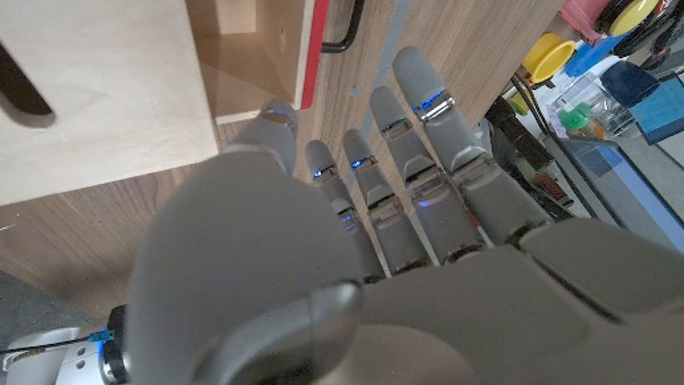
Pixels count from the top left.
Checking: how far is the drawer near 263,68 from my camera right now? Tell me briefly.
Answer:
Depth: 23 centimetres.
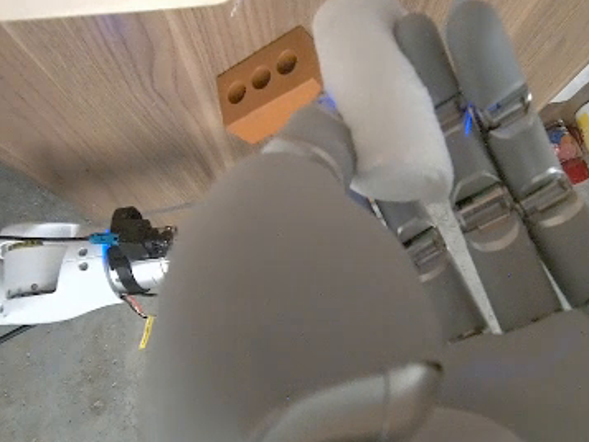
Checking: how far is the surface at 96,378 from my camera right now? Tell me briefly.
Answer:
Depth: 79 centimetres.
